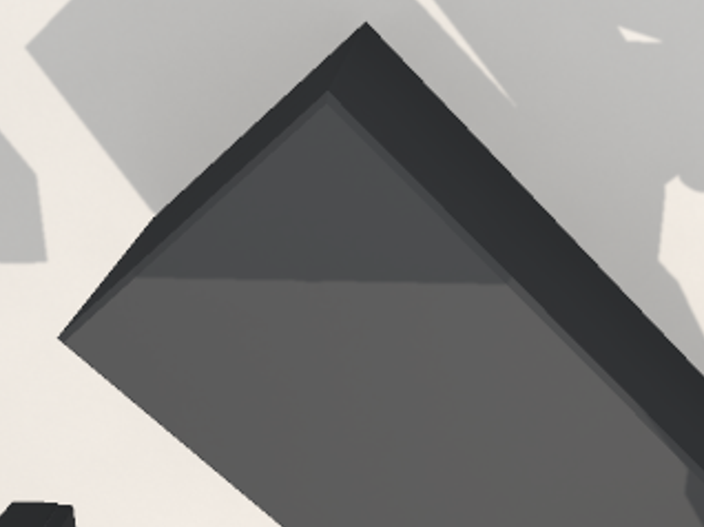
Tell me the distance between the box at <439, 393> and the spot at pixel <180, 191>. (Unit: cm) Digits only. 5.4
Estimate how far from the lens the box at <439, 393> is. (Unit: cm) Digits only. 11.6
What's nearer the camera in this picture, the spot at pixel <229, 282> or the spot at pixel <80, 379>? spot at pixel <229, 282>
